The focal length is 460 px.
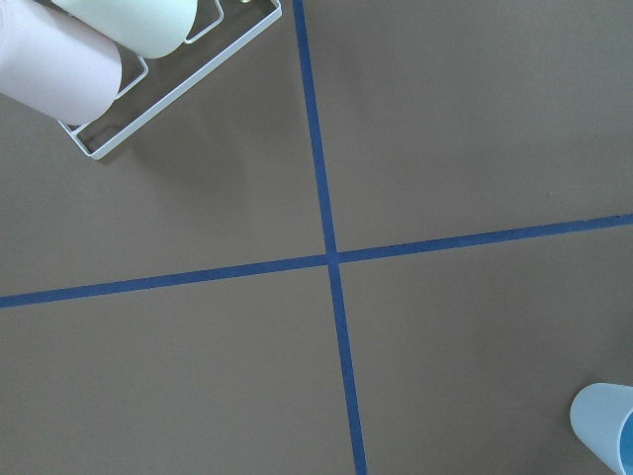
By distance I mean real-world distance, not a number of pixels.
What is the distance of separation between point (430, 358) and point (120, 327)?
281mm

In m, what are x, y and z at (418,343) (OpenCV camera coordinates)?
(0.092, 0.093, 0.414)

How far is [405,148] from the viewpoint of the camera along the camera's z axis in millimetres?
427

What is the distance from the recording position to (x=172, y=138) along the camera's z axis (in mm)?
429

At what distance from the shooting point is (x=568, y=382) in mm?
410

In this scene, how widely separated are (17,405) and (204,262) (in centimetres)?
21.1

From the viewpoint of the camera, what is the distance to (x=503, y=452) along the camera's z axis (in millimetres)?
407

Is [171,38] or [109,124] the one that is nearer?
[171,38]

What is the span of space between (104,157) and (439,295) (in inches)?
13.16

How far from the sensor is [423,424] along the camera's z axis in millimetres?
409

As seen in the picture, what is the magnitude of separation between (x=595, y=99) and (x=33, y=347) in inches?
22.33

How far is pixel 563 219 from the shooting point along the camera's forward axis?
42.1 centimetres

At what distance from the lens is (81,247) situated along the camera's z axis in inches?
16.62

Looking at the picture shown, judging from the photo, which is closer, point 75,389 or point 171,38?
point 171,38

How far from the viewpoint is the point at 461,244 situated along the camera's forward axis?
16.52 inches

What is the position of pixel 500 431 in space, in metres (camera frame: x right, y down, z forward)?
(0.163, 0.170, 0.408)

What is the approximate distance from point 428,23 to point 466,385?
1.108 feet

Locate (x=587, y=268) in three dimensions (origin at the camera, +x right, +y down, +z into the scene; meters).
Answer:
(0.245, 0.026, 0.417)

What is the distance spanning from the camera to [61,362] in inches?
16.32

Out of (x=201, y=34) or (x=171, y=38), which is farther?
(x=201, y=34)

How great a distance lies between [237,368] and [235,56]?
0.949 ft
